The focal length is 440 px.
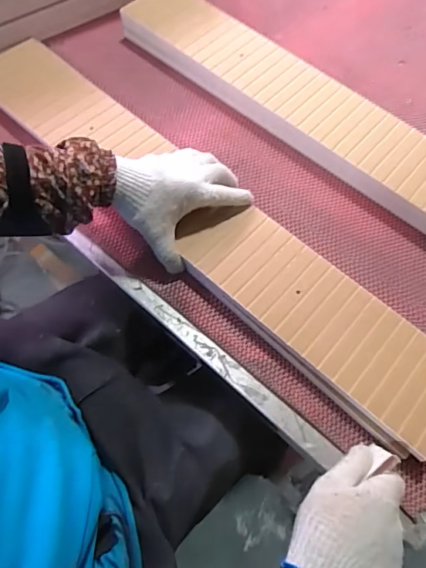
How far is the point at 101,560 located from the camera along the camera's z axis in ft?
1.492

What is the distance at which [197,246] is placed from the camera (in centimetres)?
52.2

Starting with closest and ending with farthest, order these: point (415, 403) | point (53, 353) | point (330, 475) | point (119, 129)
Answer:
point (330, 475)
point (415, 403)
point (53, 353)
point (119, 129)

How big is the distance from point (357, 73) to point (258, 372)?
51.7 cm

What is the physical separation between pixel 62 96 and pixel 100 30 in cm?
17.4

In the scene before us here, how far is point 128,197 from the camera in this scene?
0.481m

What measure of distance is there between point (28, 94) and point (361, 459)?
62.6 cm

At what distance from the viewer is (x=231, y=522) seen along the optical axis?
1016mm

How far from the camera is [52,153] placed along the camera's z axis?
44.7 cm

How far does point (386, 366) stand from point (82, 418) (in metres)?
0.343

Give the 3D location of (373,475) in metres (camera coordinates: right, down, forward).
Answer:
(0.146, 0.174, 0.395)

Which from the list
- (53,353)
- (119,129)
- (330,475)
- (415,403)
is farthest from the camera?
(119,129)

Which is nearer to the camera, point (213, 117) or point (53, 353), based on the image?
point (53, 353)

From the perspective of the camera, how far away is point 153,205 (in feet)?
1.607

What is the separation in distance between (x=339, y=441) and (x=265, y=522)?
65.7 centimetres

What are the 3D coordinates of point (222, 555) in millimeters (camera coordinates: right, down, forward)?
(23, 574, 955)

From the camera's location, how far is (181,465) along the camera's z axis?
1.631 ft

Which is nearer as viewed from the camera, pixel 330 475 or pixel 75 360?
pixel 330 475

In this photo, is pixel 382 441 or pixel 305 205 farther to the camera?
pixel 305 205

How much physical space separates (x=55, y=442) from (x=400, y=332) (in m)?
0.373

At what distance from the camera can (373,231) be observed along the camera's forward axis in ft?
1.869

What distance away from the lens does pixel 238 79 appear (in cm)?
61.8

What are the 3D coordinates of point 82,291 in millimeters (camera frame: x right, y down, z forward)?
(-170, 9, 597)
